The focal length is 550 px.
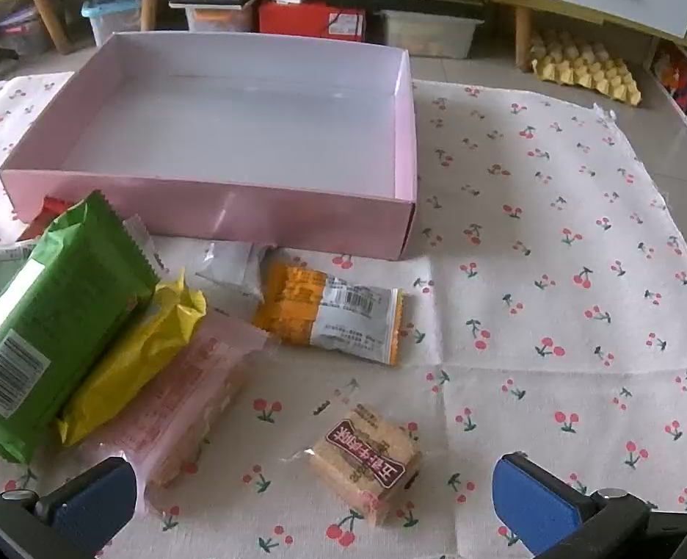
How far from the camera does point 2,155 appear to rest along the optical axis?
0.364 metres

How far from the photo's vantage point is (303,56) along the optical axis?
0.418m

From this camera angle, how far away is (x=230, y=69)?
1.392 ft

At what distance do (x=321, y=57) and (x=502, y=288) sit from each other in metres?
0.240

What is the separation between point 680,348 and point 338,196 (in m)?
0.218

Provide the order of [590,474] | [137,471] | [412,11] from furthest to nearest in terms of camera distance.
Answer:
[412,11] > [590,474] > [137,471]

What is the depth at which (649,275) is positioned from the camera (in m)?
0.316

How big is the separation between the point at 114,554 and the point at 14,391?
80 mm

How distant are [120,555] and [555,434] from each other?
20.9 centimetres

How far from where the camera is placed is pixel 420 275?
0.310 metres

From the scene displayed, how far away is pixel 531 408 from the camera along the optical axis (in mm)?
258

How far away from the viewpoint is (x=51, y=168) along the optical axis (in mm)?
335

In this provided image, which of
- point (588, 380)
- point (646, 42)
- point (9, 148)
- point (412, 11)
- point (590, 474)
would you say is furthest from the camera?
point (646, 42)

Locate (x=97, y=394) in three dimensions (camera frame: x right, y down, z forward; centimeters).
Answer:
(-10.0, 4.5, 20.3)

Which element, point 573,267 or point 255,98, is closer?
point 573,267

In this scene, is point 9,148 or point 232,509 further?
point 9,148

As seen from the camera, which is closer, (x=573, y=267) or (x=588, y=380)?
(x=588, y=380)

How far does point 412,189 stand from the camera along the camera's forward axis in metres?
0.293

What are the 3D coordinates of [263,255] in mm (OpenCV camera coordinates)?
(-43, -13, 298)

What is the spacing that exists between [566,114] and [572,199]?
11.9 centimetres

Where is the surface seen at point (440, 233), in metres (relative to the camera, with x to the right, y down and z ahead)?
(0.059, -0.028, 0.333)

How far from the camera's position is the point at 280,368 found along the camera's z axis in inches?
10.37

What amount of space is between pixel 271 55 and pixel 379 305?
0.809 feet
